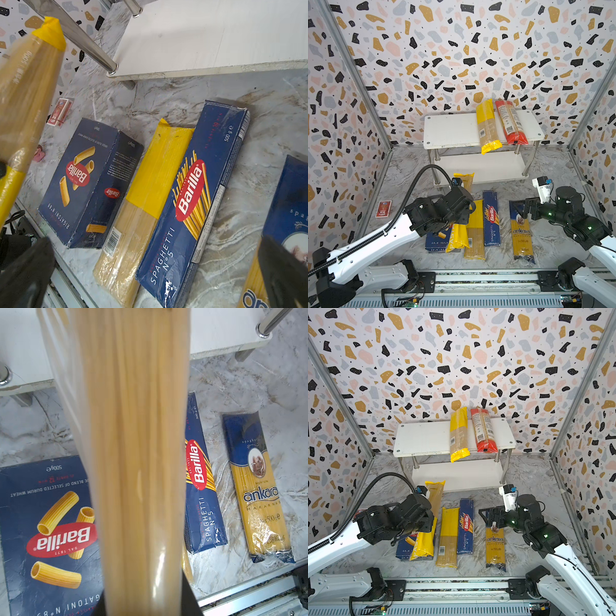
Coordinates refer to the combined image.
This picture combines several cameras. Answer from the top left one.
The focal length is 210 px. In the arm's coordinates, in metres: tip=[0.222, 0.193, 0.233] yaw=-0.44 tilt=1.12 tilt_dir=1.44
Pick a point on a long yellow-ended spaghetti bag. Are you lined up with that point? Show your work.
Long yellow-ended spaghetti bag: pixel (8, 99)
Where the gripper would land if lowered straight down: (255, 263)
Error right in the picture ≈ -0.149 m
Error up in the picture ≈ 0.122 m
Picture right, in the arm's axes = (cos(yaw), sin(yaw)) = (cos(-0.44), sin(-0.44)) = (0.905, -0.426)
Picture up, in the arm's axes = (-sin(yaw), cos(yaw)) = (0.426, 0.905)
Move = error right * picture right + error up * picture up = -0.149 * (0.905, -0.426) + 0.122 * (0.426, 0.905) = (-0.083, 0.174) m
New position = tip + move = (0.222, 0.193) + (-0.083, 0.174) = (0.139, 0.367) m
Distance to move = sqrt((-0.083)^2 + 0.174^2) = 0.193 m
Lined up (within 0.02 m)? 0.193 >= 0.02, so no
